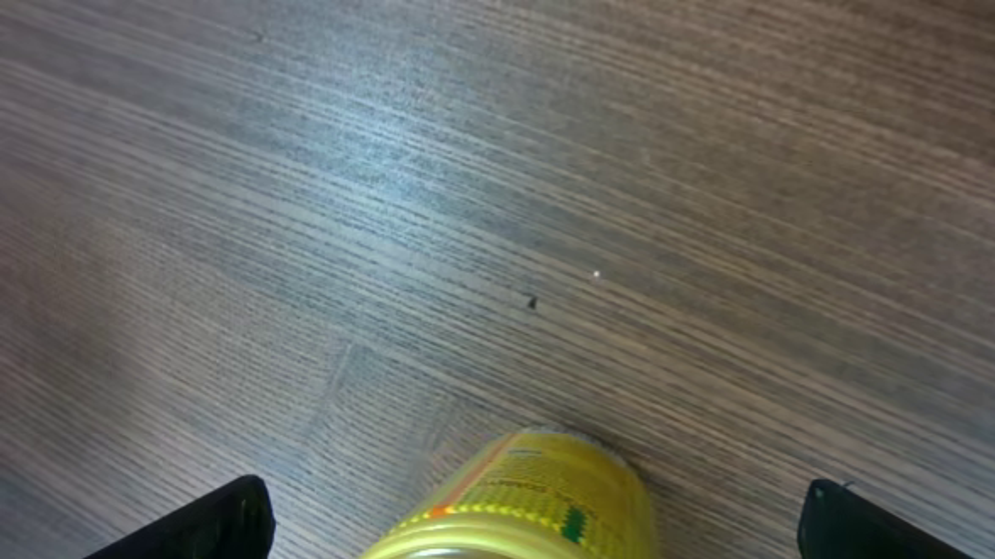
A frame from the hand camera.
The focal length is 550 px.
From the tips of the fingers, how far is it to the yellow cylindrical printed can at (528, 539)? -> About 0.013 meters.
